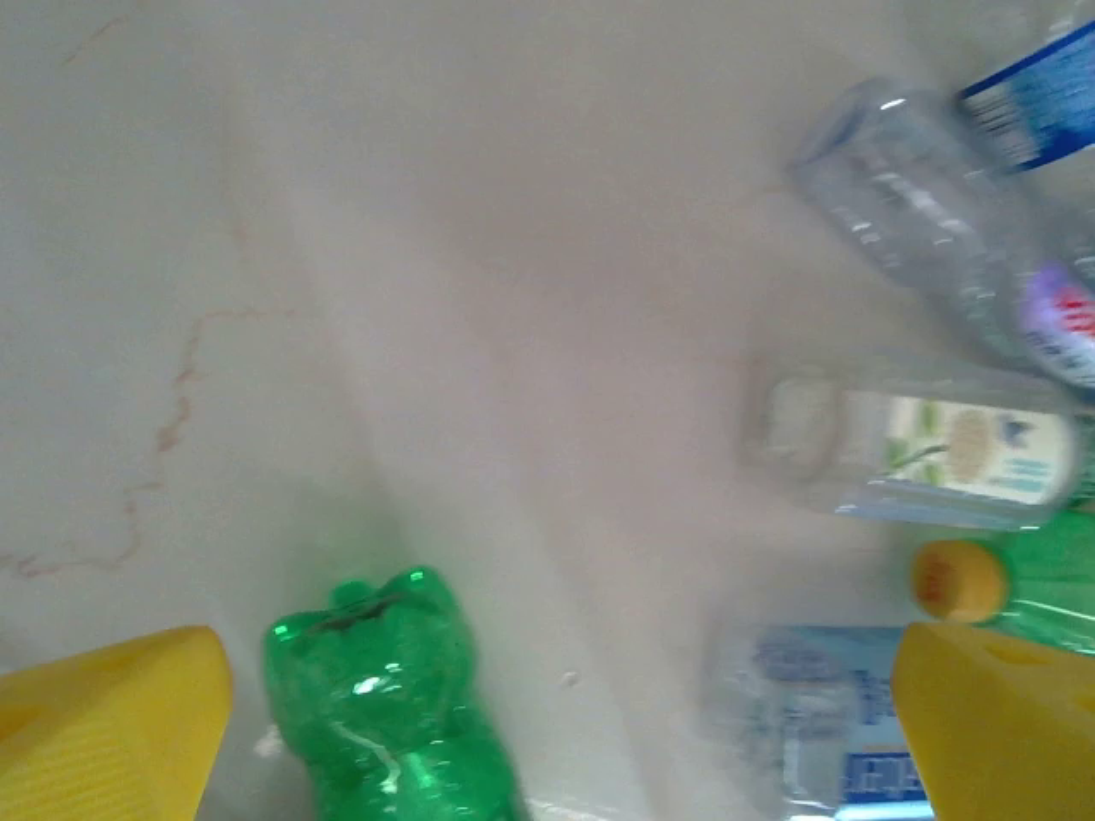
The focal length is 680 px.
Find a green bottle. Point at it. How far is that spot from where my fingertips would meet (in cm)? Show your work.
Where the fingertips would meet: at (559, 659), depth: about 9.4 cm
Green bottle: at (370, 676), depth: about 17.8 cm
Ahead = object depth - fingertip depth = 17.8 - 9.4 = 8.4 cm
Right of the fingertips: about -4.9 cm
Down from the fingertips: about 3.6 cm
Distance = sqrt(ahead^2 + right^2 + down^2) = sqrt(8.4^2 + (-4.9)^2 + 3.6^2) = 10.4 cm
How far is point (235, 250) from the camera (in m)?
0.229
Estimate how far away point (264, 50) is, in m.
0.234
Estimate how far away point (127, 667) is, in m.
0.078
